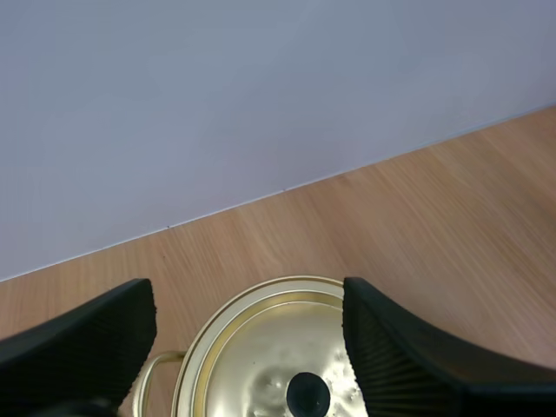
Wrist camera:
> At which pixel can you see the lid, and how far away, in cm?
column 253, row 348, 24 centimeters
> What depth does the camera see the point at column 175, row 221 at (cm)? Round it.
approximately 37 centimeters
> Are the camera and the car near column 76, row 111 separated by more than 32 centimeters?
I don't see the car anywhere in the frame.
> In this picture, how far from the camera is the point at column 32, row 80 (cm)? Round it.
approximately 21 centimeters
